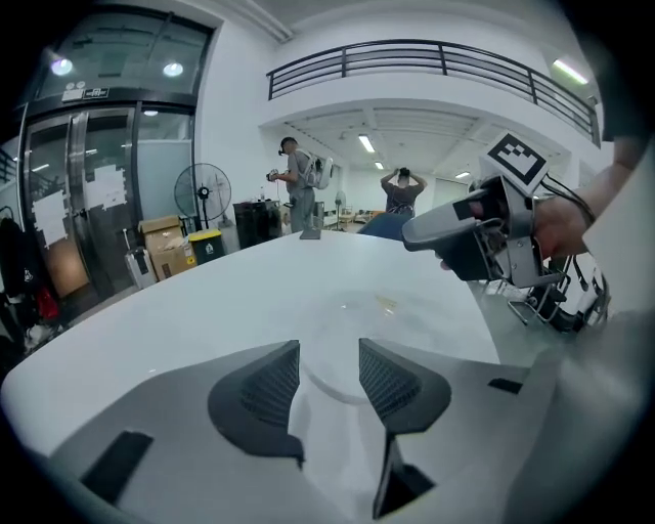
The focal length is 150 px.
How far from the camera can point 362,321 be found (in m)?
0.207

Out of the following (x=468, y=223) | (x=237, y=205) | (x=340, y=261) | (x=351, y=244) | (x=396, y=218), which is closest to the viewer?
(x=468, y=223)

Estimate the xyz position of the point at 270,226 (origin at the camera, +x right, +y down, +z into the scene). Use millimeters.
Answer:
(-903, -611, 2430)

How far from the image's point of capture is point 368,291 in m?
0.275

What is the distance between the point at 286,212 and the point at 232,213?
1.164 metres

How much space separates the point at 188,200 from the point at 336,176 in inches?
189.79

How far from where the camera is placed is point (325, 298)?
25.3 cm

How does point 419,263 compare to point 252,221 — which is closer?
point 419,263

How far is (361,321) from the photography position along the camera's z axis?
20.7cm

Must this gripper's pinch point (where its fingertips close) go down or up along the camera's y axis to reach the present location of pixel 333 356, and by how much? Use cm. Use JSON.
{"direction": "down", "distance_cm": 5.0}

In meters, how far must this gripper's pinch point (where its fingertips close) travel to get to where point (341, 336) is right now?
0.084

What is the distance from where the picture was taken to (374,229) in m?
0.915

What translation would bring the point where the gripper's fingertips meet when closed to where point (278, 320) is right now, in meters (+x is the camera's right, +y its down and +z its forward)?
(-0.073, 0.026, 0.094)

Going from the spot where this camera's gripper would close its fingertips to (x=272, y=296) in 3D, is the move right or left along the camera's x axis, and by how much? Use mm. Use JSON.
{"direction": "left", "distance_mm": 98}

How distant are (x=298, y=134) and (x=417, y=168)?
430.4 cm

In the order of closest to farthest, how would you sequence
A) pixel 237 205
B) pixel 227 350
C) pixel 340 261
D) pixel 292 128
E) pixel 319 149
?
pixel 227 350
pixel 340 261
pixel 237 205
pixel 292 128
pixel 319 149

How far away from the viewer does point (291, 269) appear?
1.117ft

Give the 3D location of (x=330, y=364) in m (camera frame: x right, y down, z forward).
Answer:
(0.005, 0.107, 0.147)

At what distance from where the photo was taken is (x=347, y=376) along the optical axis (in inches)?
5.34

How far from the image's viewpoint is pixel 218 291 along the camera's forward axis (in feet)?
0.830

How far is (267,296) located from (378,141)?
462.8 cm

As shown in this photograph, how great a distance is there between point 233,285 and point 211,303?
0.198 ft

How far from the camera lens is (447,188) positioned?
4.579 metres

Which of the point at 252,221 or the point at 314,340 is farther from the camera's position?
the point at 252,221

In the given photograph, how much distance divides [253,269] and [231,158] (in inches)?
110.95

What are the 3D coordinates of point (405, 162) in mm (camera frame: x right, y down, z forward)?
(2713, -3449, 4350)
